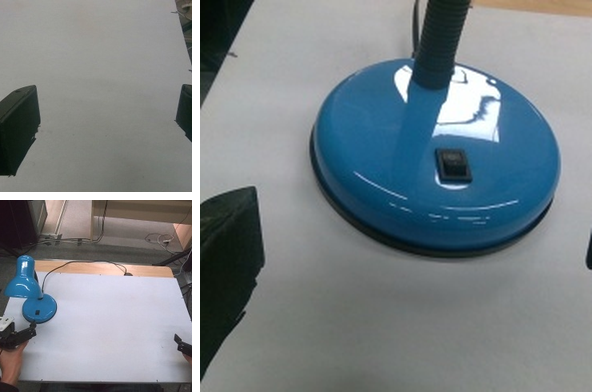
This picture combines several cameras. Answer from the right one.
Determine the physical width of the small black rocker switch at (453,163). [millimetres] 15 millimeters
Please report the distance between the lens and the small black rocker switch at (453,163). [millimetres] 173 millimeters
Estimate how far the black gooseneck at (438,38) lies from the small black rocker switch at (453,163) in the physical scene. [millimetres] 74 millimeters
